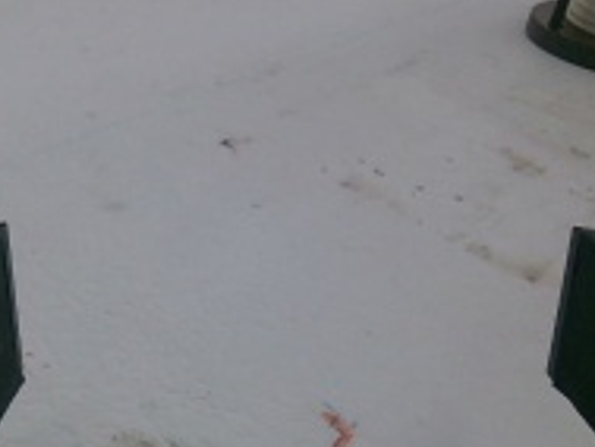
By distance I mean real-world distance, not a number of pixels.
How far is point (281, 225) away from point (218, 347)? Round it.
Approximately 6 cm
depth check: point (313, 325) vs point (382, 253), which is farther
Point (382, 253)
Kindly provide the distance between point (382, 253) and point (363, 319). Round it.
Approximately 3 cm
